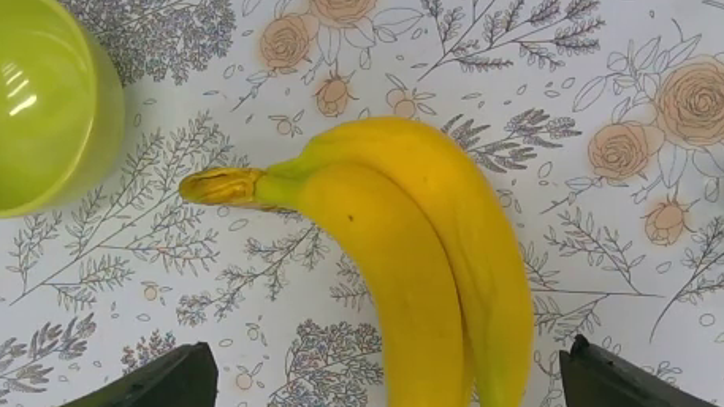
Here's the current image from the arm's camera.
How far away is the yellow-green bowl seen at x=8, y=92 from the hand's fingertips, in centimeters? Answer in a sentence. The gap from the gripper tips to the yellow-green bowl seen at x=8, y=92 is around 29.3 centimetres.
